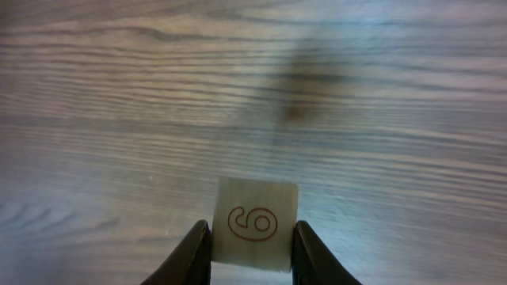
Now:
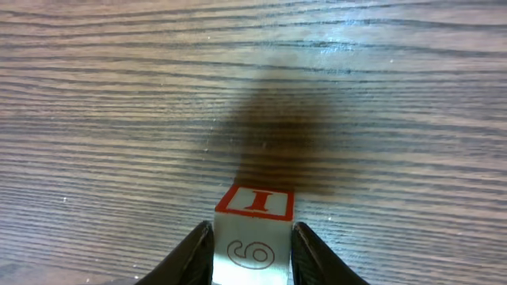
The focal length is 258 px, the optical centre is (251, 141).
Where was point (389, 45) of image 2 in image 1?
[385, 79]
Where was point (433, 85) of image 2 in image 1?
[416, 108]
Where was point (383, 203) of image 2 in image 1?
[377, 189]
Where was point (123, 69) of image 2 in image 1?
[195, 90]
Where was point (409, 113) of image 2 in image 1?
[398, 127]
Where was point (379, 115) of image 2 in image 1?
[376, 127]
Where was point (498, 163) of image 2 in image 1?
[460, 164]
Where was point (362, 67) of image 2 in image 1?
[365, 94]
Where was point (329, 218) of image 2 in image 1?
[339, 198]
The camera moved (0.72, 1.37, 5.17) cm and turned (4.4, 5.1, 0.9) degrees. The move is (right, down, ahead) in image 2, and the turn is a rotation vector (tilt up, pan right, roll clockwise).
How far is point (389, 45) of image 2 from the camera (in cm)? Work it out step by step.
In image 1: (385, 79)
Lens distortion: small
Corrected for the turn = (385, 79) rotated by (-4.4, -5.1, -0.9) degrees = (355, 100)
Shift in y = 100 - 45 = 55 px
Pixels from centre = 100 - 141 = -41 px
Depth = (focal length × move down - pixels from centre × move ahead) / shift = (258 × 1.37 - (-41) × 5.17) / 55 = (353.46 - (-211.97)) / 55 = 565.43 / 55 = 10.3 cm
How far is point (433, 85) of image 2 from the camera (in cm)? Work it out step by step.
In image 1: (416, 108)
Lens distortion: small
Corrected for the turn = (416, 108) rotated by (-4.4, -5.1, -0.9) degrees = (384, 127)
Shift in x = 384 - 433 = -49 px
Pixels from centre = 384 - 251 = 133 px
Depth = (focal length × move right - pixels from centre × move ahead) / shift = (258 × 0.72 - 133 × 5.17) / (-49) = (185.76 - 687.61) / (-49) = -501.85 / (-49) = 10.2 cm
